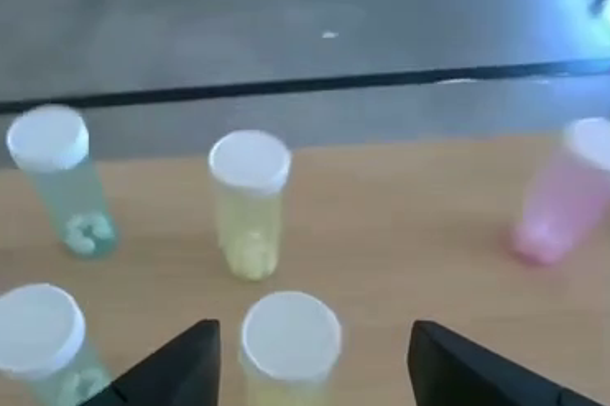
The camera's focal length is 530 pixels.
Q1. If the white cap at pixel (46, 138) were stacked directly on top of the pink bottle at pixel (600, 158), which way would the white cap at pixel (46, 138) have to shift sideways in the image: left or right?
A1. Right

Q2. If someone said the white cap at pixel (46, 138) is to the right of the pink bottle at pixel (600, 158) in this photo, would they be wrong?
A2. Yes

